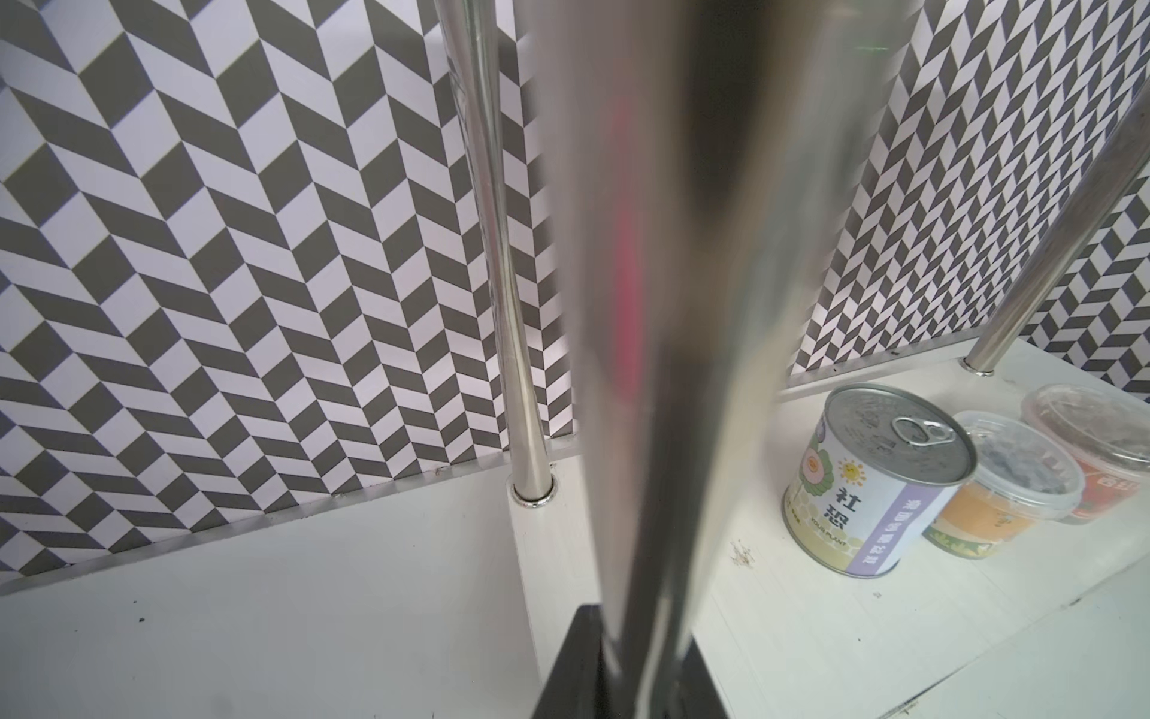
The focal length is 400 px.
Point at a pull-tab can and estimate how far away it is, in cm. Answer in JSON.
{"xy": [870, 479], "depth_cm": 20.3}
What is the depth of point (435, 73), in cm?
22.8
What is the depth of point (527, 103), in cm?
25.1
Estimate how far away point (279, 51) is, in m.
0.20
